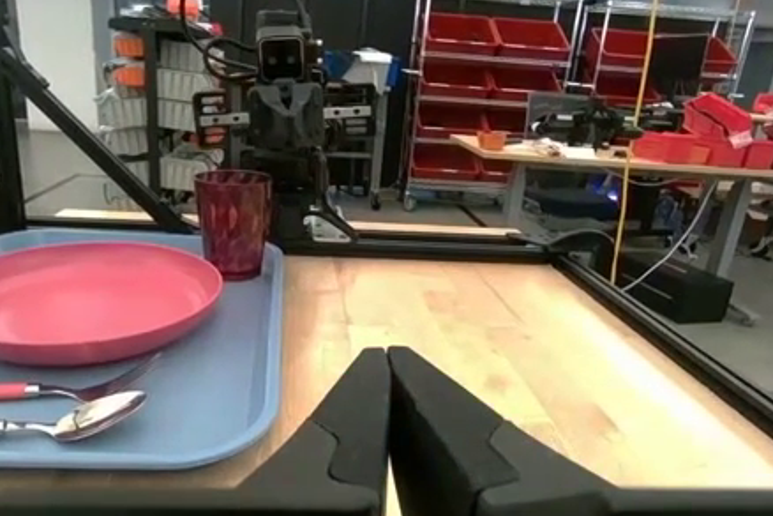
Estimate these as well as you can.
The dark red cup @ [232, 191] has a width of 7.3cm.
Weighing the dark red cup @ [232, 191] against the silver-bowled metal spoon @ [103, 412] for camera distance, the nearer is the silver-bowled metal spoon.
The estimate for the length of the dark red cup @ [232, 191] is 12.4cm.
